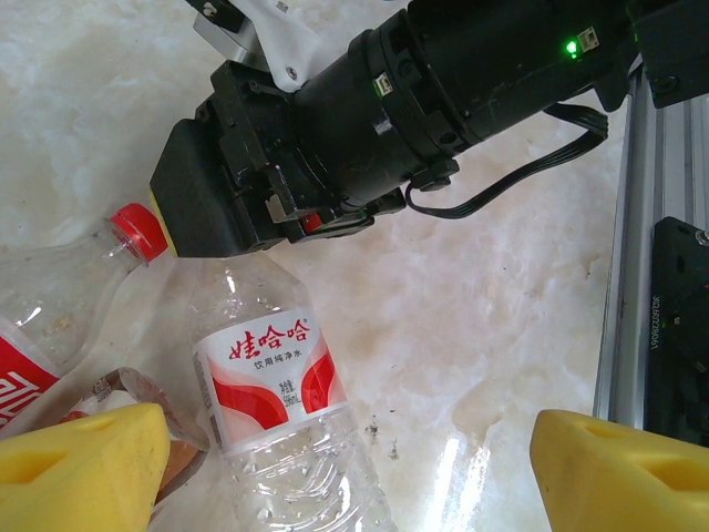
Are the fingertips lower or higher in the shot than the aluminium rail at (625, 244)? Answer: Lower.
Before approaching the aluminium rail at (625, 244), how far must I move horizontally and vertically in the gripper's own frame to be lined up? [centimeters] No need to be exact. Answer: 22 cm to the right, then 6 cm down.
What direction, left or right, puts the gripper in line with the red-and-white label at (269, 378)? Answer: Left.
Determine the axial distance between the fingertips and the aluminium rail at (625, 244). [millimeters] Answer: Roughly 246 mm.
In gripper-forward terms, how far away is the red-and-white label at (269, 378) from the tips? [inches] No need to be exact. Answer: Roughly 3 in.
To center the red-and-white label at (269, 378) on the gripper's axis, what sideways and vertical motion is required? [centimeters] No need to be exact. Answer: 3 cm to the left, then 5 cm down.
